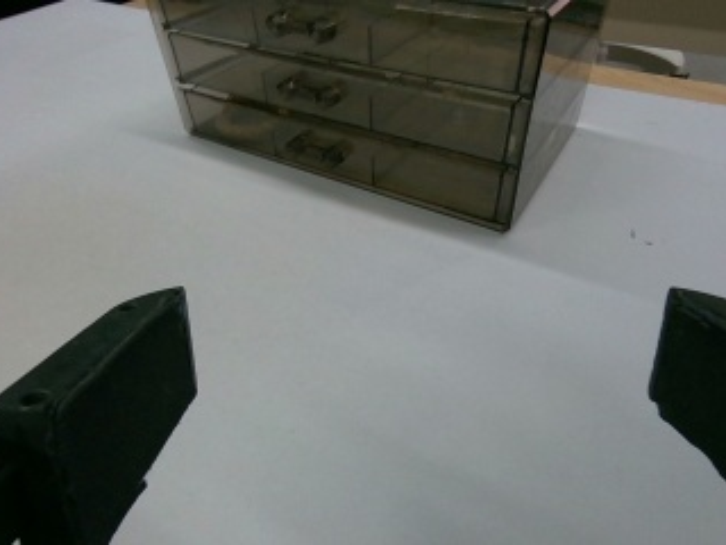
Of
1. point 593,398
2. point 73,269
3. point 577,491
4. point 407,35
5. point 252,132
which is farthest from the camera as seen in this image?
point 252,132

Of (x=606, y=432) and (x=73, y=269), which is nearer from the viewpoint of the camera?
(x=606, y=432)

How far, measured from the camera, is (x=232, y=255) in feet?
0.817

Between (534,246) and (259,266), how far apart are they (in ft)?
0.443

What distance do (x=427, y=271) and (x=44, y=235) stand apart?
208 millimetres

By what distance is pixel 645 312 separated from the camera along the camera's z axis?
20.7cm

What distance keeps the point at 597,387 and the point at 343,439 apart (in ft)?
0.316

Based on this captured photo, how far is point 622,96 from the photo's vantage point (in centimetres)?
36.1

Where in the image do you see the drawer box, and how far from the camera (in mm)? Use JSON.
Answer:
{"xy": [373, 103], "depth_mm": 248}

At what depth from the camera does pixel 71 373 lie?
6.5 cm

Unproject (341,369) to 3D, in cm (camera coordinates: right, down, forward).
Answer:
(-0.8, 3.8, 19.4)

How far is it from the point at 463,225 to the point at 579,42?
4.06 inches

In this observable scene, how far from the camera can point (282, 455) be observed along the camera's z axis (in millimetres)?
170

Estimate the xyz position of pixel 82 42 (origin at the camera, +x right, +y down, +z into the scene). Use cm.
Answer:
(-29.6, -24.4, 52.6)

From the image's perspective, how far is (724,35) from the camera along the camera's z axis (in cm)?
112.2

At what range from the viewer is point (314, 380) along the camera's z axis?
19.2cm

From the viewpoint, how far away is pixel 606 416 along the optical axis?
0.172 meters
